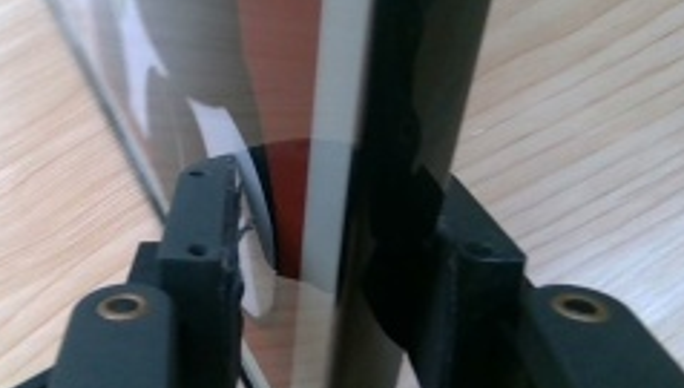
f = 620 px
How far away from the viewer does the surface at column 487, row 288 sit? roughly 7.8 cm
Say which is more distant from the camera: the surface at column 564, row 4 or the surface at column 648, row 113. the surface at column 564, row 4
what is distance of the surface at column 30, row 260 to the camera roughly 17.7 cm
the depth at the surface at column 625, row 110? roughly 17.5 cm
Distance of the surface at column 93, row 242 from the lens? roughly 17.7 cm
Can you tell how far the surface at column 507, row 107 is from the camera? roughly 18.4 cm
